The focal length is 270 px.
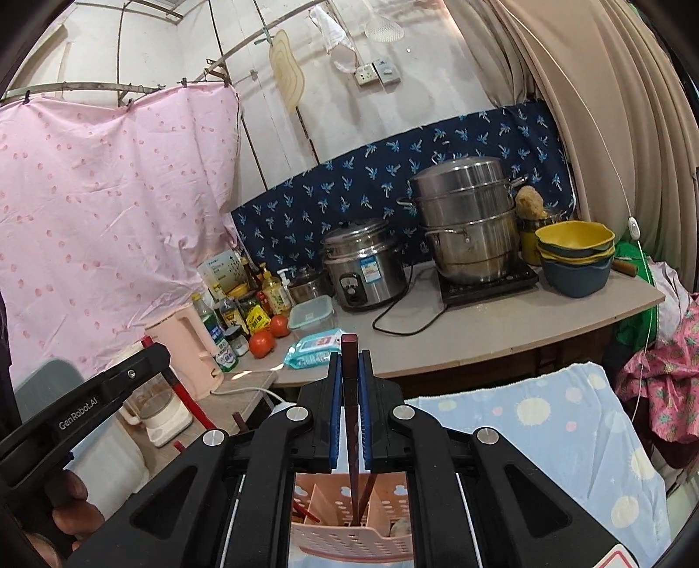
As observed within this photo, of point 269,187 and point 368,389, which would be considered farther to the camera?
point 269,187

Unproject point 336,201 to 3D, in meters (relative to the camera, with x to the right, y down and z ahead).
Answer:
(-0.061, -0.368, 1.037)

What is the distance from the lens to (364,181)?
0.97 meters

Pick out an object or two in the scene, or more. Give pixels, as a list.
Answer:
- dark brown chopstick (351, 420)
- blue dotted cloth (568, 428)

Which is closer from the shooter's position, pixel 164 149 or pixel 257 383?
pixel 257 383

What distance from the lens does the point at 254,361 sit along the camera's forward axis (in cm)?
80.5

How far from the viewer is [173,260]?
856 millimetres

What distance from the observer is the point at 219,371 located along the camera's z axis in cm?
68.5

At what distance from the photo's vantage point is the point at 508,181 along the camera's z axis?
574 mm

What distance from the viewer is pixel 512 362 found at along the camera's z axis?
1.898ft

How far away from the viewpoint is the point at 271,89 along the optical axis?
0.97 meters

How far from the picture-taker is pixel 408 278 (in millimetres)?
1036

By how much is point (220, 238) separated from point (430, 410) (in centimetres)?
110.1

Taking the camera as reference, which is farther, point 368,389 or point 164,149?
point 164,149

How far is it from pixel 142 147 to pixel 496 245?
1282mm

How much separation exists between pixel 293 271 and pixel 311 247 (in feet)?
0.48

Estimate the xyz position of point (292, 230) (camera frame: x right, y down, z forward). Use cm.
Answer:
(-26.1, -27.9, 115.1)

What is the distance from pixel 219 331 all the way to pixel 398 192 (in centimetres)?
80.3
